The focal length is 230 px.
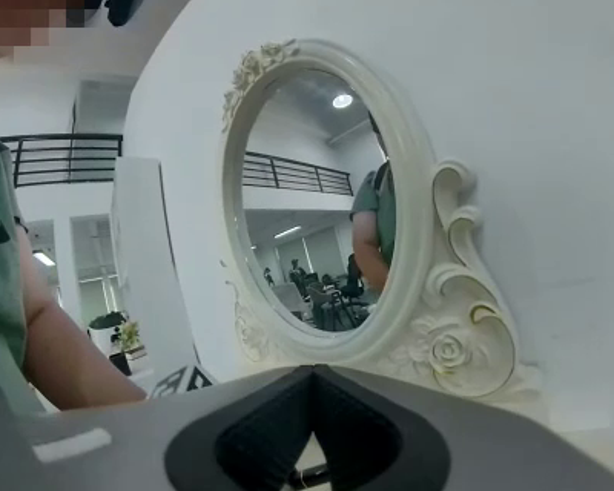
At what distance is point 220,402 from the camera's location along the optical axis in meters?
0.07

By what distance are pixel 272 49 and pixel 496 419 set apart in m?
0.58

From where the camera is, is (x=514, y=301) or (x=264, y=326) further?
(x=264, y=326)

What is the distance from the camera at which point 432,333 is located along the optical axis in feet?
0.92

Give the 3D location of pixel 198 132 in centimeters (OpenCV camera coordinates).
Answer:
(-40.3, -41.9, 77.8)

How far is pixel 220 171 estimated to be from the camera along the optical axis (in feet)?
1.97

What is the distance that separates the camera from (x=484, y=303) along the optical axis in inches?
9.26

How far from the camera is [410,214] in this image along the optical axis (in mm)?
279

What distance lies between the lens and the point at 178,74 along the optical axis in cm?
94.5

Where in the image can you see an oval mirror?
(316,214)

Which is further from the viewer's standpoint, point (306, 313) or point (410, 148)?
point (306, 313)

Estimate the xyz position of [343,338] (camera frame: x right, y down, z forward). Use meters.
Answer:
(0.065, 0.169, 0.401)

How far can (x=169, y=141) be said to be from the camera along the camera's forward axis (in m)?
1.06

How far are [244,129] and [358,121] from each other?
34.5cm

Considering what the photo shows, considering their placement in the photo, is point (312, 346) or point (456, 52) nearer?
point (456, 52)

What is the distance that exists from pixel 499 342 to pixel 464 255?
119 millimetres

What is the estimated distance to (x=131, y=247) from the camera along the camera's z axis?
1.03 m

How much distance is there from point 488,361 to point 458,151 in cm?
27.7
